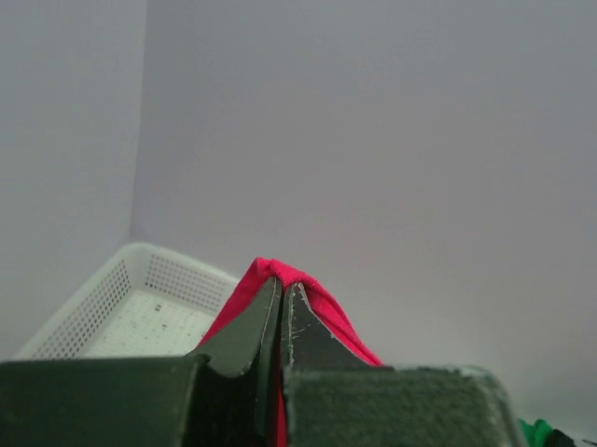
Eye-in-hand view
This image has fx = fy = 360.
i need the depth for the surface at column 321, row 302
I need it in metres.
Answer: 0.145 metres.
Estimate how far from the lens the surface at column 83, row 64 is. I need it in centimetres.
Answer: 41.6 centimetres.
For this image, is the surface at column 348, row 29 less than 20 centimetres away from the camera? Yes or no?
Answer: No.
